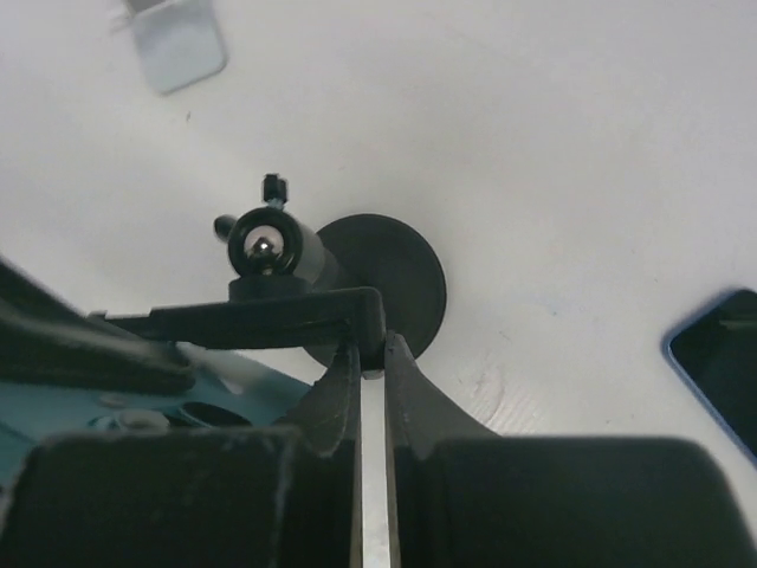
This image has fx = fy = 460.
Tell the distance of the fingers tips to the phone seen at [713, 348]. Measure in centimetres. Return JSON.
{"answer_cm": 26.5}
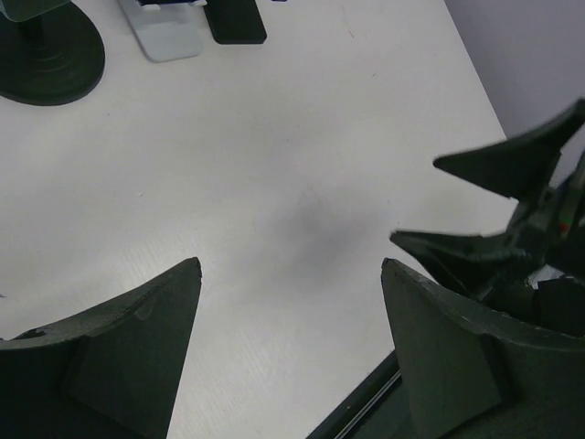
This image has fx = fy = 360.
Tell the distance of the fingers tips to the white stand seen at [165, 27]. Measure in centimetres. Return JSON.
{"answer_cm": 35.5}
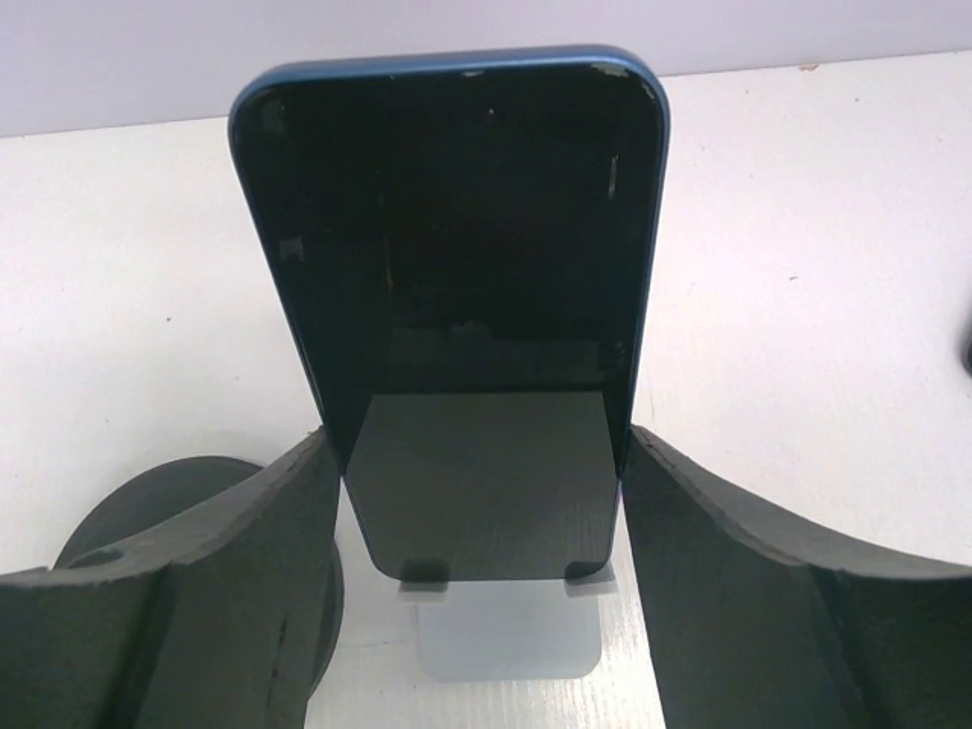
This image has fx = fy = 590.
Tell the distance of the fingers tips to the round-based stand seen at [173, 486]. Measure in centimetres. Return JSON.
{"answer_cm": 14.7}
